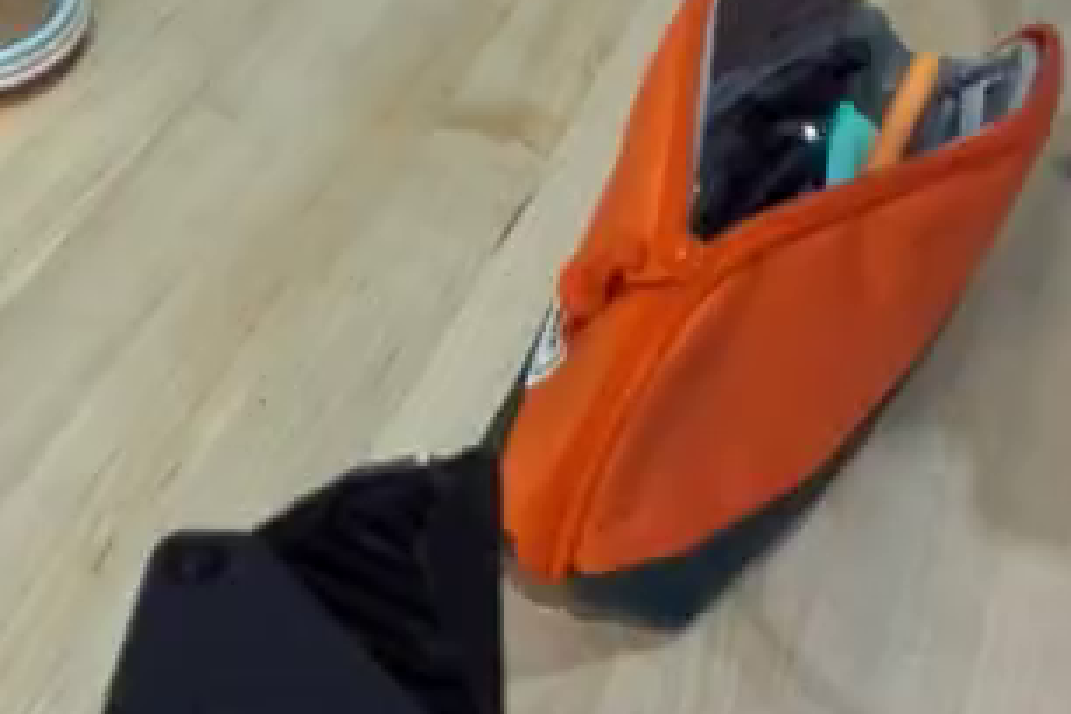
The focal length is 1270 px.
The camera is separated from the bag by 32 centimeters.
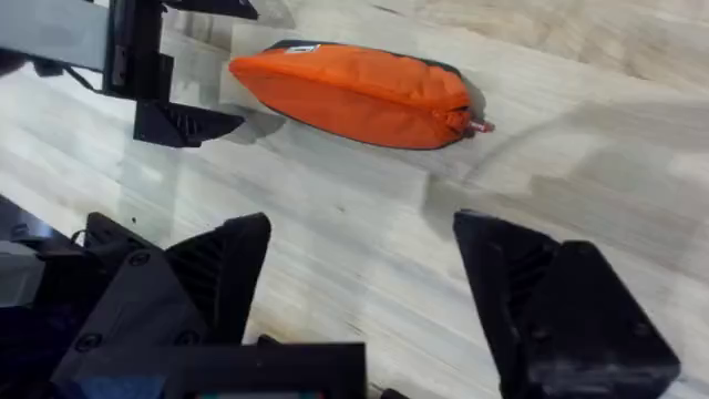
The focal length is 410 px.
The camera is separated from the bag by 34 centimeters.
